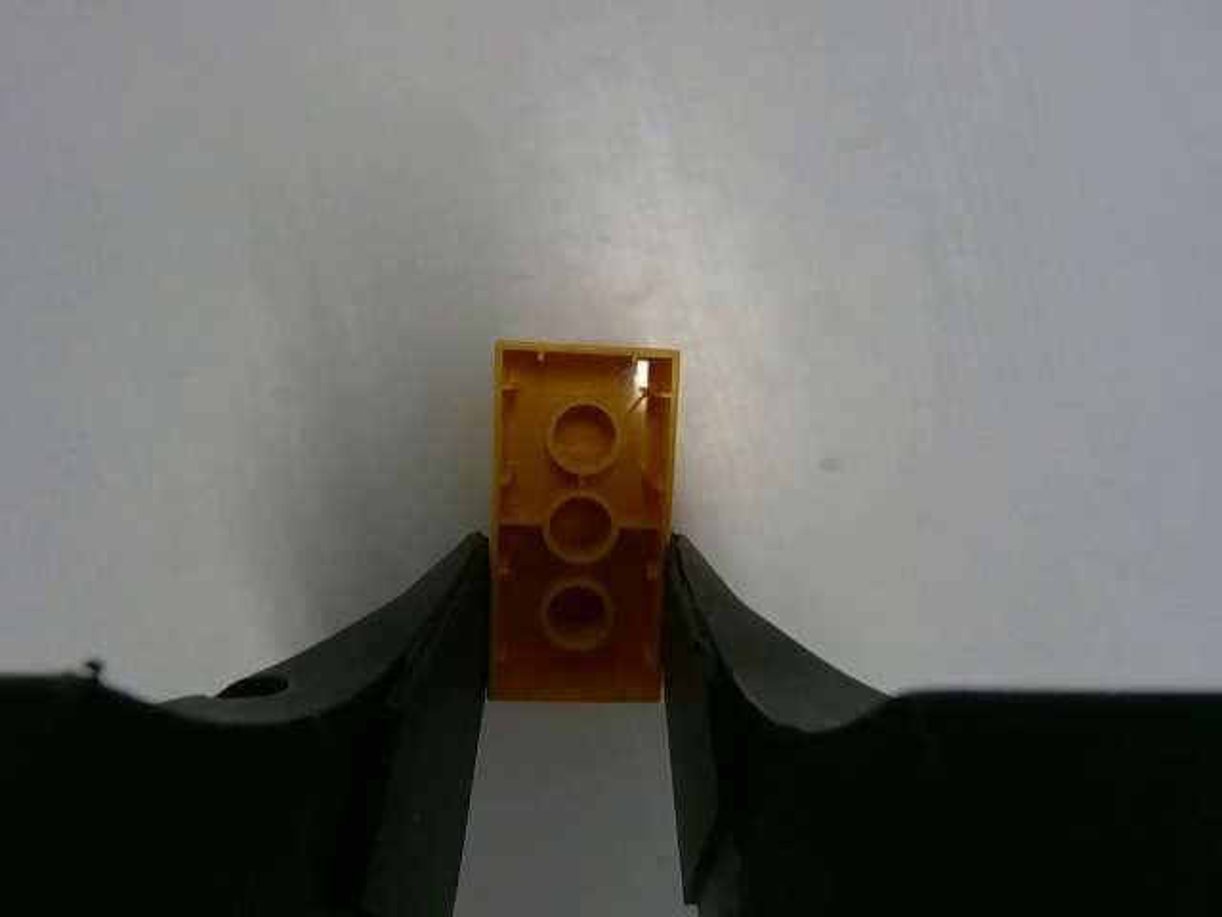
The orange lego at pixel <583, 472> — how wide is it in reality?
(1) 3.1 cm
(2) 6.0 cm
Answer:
1
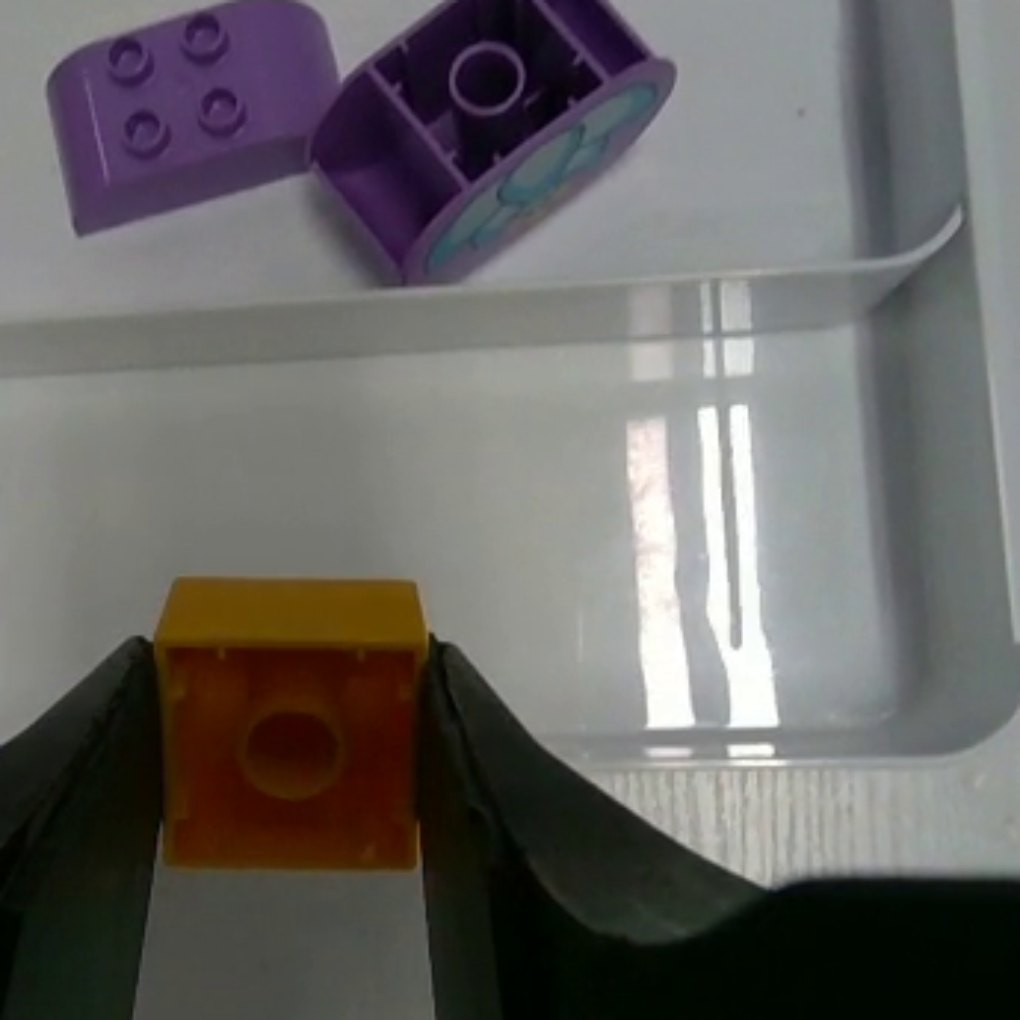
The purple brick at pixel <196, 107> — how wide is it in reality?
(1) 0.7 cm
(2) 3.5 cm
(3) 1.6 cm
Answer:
2
